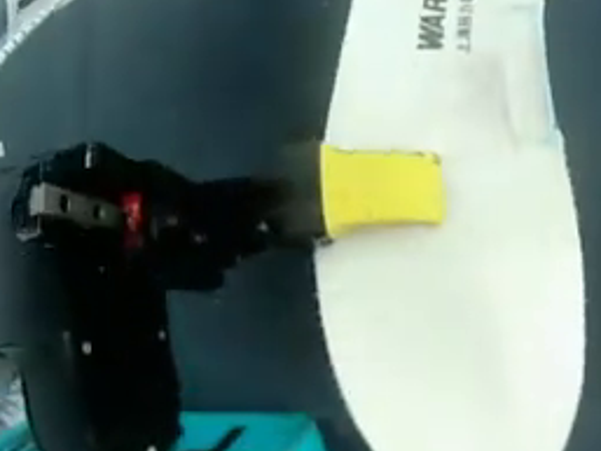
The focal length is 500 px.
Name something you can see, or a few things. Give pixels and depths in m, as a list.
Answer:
- insole [466,363]: 0.138 m

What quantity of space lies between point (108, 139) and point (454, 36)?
1.183 feet

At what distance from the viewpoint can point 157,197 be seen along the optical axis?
0.494 feet

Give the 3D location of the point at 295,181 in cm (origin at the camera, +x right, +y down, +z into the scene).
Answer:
(-0.2, -1.2, 13.9)

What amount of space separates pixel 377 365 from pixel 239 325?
0.262 meters

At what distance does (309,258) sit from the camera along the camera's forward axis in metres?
0.361

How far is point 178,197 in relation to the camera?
0.499ft

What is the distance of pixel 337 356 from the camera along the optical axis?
0.488 feet

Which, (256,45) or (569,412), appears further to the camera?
(256,45)

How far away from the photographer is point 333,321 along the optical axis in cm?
15.1

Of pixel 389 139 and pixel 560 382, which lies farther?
pixel 389 139

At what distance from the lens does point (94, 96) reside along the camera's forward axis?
0.437m

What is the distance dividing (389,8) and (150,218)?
0.104 m

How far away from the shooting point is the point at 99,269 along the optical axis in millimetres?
133

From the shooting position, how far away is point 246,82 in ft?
1.205

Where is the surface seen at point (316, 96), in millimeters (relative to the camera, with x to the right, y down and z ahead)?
(7, -90, 345)

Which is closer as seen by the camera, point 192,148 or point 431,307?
point 431,307

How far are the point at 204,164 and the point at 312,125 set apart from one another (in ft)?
0.314
